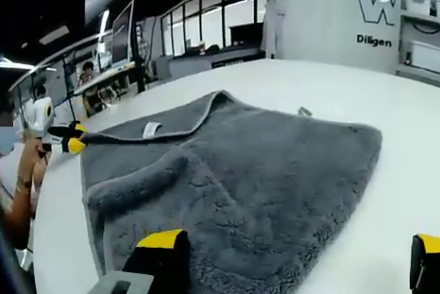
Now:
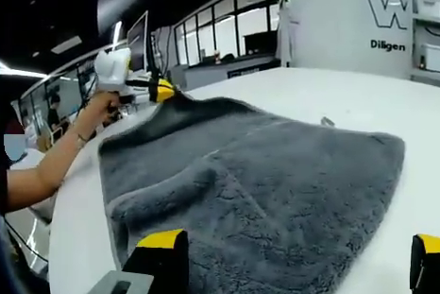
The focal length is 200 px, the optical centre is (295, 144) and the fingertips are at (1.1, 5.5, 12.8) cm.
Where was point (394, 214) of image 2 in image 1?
[367, 204]
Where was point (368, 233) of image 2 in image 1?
[338, 223]
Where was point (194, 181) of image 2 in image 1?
[166, 169]
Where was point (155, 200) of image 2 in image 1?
[128, 188]
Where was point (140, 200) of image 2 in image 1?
[115, 188]
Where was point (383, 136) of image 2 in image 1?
[360, 127]
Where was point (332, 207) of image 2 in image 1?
[302, 196]
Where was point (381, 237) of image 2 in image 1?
[353, 228]
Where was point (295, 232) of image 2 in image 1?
[262, 220]
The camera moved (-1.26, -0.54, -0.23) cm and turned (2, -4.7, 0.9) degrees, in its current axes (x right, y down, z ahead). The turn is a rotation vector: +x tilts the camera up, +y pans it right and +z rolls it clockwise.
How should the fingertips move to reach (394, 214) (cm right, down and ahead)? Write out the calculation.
In image 1: (367, 204)
Lens distortion: too large to triangulate
Depth by eye ≈ 16.4 cm
Right of the camera ≈ 9.3 cm
Down from the camera ≈ 6.6 cm
Offset = (right, down, depth) - fingertips = (9.3, 6.6, 16.4) - (1.1, 5.5, 12.8) = (8.2, 1.1, 3.6) cm
If I closed now, would that point be between the fingertips? no
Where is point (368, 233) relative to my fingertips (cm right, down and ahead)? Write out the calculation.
In image 1: (338, 223)
Lens distortion: too large to triangulate
Depth by eye ≈ 14.2 cm
Right of the camera ≈ 5.9 cm
Down from the camera ≈ 7.1 cm
Offset = (right, down, depth) - fingertips = (5.9, 7.1, 14.2) - (1.1, 5.5, 12.8) = (4.8, 1.6, 1.4) cm
If I closed now, would that point be between the fingertips? maybe
